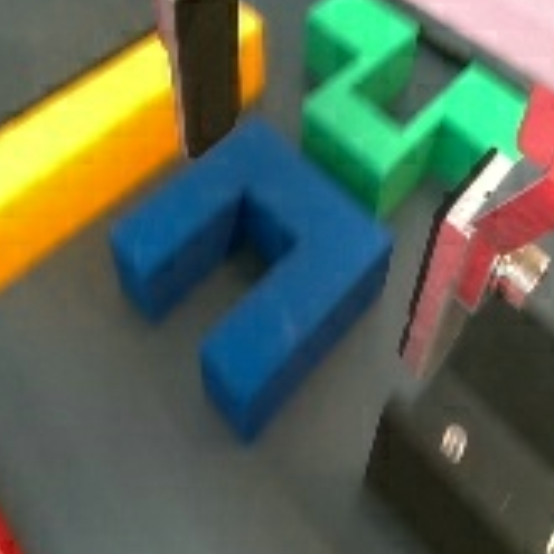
Give the depth of point (21, 65) relative to the camera. In cm, please. Reply in plain English. Answer: From the viewpoint of this photo, point (21, 65) is 33.9 cm away.
Please give distance of point (21, 65) from point (25, 159). In cm, please. Reply in plain English. Answer: The estimated distance from point (25, 159) to point (21, 65) is 9.4 cm.
Quick one: depth of point (391, 498) in cm? Reply in plain English. Answer: The distance between the lens and point (391, 498) is 21.6 cm.
